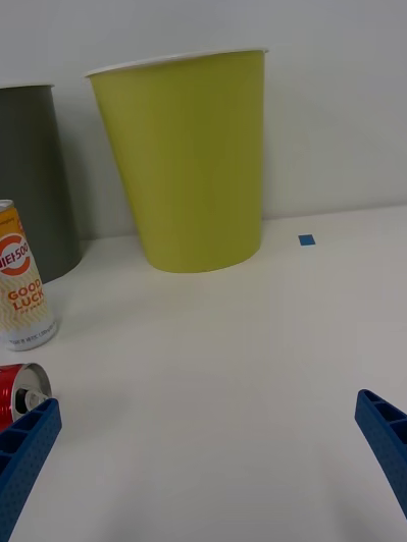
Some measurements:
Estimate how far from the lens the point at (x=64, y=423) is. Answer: 28.2 centimeters
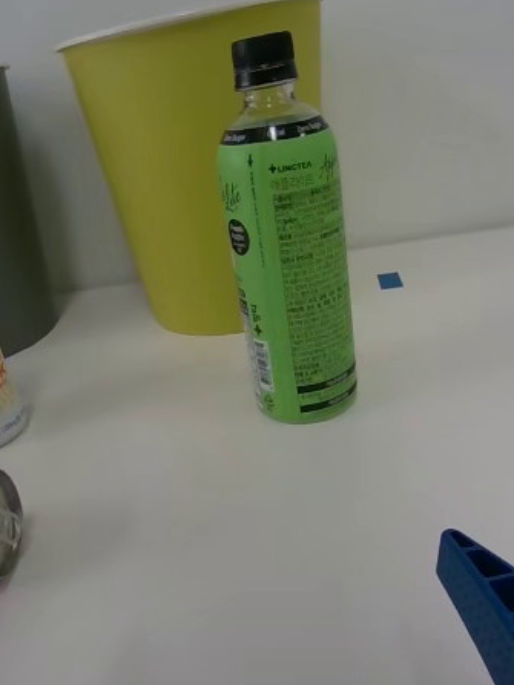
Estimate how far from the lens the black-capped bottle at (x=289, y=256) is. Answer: 31.3 centimeters
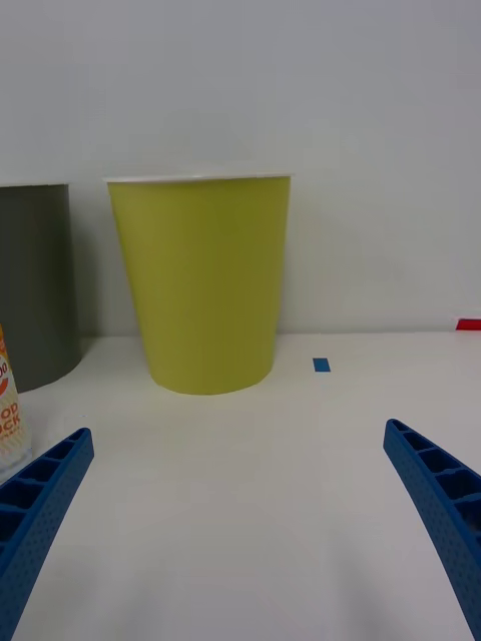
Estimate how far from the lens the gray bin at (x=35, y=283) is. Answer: 42.9 centimeters
